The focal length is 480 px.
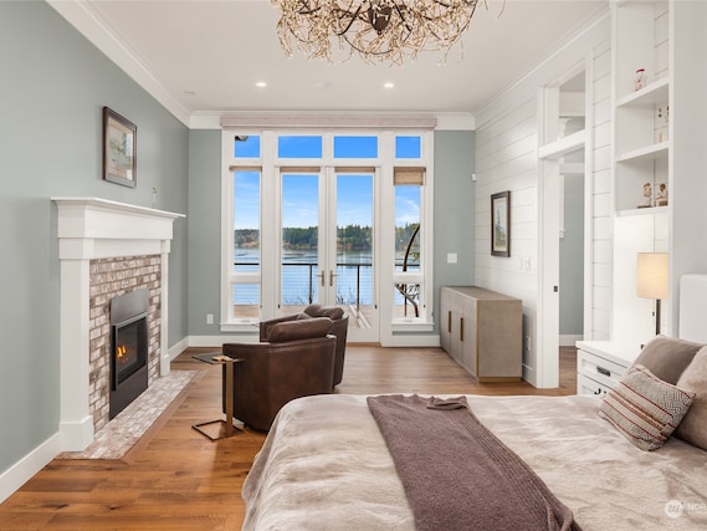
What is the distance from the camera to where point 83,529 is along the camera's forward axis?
226cm

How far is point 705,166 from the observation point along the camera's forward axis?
2490mm

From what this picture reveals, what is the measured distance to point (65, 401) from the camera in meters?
3.09

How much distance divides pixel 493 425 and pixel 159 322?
3.82 m

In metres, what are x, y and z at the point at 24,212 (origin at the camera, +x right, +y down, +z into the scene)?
(-1.85, -0.30, 2.71)

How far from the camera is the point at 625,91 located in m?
2.97

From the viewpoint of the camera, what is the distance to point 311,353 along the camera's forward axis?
3.54m

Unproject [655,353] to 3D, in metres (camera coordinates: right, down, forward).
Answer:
(1.28, 0.37, 2.01)

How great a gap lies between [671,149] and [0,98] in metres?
3.50

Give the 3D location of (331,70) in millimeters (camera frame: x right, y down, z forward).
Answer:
(-215, -1882, 4620)

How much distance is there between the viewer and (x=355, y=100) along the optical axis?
563 centimetres

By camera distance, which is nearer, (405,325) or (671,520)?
(671,520)

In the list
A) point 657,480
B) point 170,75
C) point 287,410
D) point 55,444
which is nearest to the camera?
point 657,480

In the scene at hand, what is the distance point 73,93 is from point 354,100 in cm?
312

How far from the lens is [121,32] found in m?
3.85

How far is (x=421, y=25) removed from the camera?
2121mm

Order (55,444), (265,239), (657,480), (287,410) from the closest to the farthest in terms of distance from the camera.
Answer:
(657,480)
(287,410)
(55,444)
(265,239)

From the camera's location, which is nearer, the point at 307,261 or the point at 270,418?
the point at 270,418

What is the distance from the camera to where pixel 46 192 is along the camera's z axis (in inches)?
116

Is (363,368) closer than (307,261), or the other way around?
(363,368)

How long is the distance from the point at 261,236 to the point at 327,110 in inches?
72.1

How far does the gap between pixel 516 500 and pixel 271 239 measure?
17.4ft

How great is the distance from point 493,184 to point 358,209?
180cm
